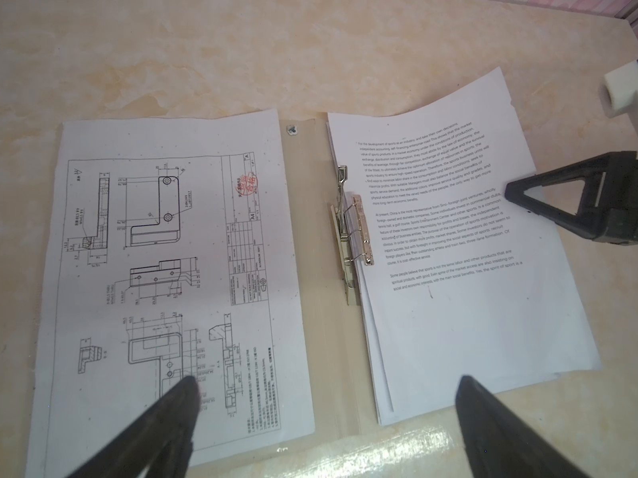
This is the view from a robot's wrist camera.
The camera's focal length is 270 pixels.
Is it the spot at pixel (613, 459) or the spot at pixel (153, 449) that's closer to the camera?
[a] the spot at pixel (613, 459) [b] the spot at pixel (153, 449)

[b]

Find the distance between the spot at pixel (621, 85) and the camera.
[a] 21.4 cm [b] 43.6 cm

[a]

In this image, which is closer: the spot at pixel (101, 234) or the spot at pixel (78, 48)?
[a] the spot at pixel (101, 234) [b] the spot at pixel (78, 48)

[a]

